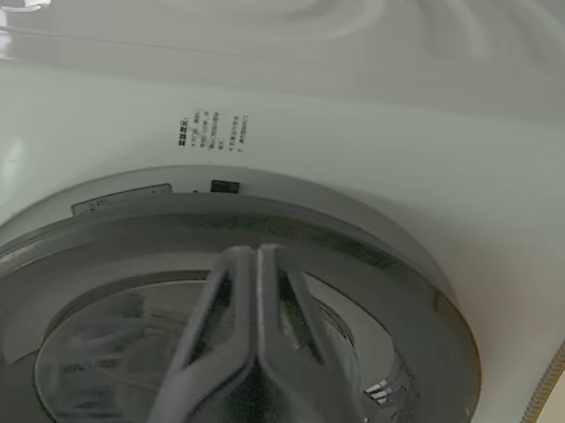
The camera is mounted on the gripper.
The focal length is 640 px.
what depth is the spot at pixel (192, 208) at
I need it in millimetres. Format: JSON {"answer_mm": 406}
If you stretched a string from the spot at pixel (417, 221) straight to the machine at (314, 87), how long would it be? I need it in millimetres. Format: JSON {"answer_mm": 135}
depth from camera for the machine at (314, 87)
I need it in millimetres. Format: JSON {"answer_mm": 425}
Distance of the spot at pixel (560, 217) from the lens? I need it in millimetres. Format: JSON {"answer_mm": 497}
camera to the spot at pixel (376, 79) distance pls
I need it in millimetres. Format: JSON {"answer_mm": 447}
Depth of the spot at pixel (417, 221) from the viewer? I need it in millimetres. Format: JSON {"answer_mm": 488}
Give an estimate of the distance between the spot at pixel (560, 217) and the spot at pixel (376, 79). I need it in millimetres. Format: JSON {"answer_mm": 179}
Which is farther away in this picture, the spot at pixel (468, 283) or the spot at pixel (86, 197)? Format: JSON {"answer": "spot at pixel (468, 283)"}
